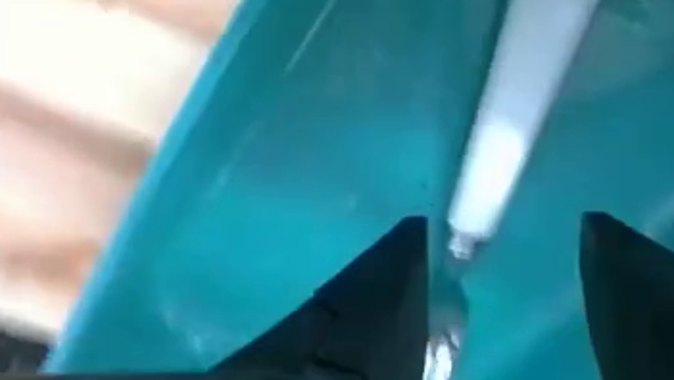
Query: The spot at x=567, y=156 — depth?
Result: 16.4 cm
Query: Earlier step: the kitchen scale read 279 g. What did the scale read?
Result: The scale read 279 g.
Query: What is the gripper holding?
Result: The gripper doesn't appear to be holding anything; its jaws are open.
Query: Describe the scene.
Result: A utensil with a white handle and a shiny metal end lies on a teal, tray-like surface. Two dark gripper fingers reach in from the bottom, spread apart. A blurry, pale pinkish and cream area is visible on the left.
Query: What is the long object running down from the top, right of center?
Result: A utensil with a white handle
